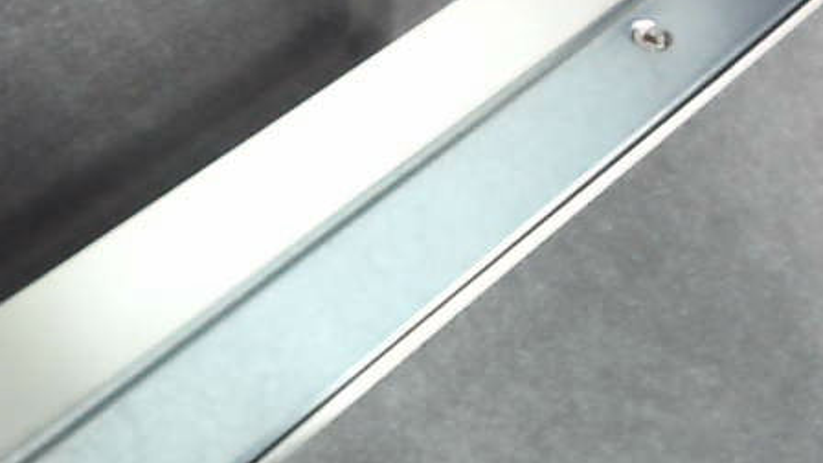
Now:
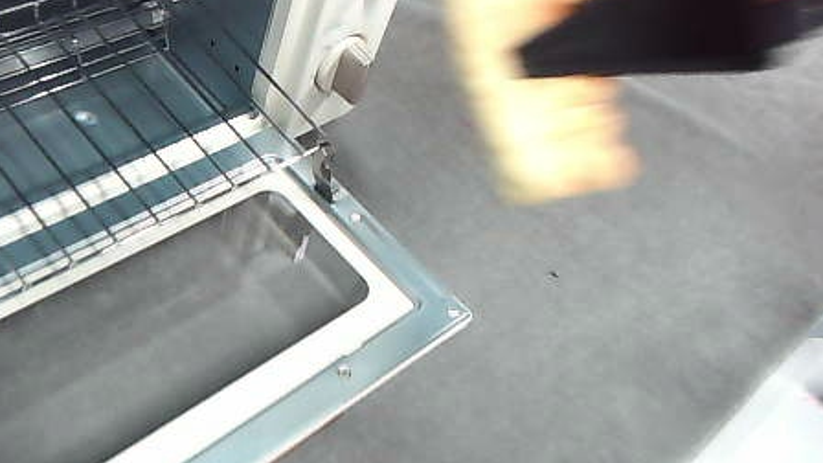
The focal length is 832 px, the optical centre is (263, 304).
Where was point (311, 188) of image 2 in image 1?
out of view
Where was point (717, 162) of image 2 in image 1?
out of view
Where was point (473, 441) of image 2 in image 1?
[713, 277]
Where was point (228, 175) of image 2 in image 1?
out of view
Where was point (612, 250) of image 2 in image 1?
out of view
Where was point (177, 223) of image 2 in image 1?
out of view
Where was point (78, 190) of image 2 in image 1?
out of view
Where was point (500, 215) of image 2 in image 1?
out of view
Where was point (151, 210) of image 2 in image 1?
out of view
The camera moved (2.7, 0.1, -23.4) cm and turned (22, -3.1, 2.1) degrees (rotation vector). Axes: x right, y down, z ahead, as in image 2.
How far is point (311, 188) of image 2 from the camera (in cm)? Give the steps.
Same point in image 1: out of view, so can't triangulate
Depth by eye ≈ 48.3 cm
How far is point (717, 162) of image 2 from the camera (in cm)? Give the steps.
Same point in image 1: out of view, so can't triangulate
Depth by eye ≈ 63.0 cm
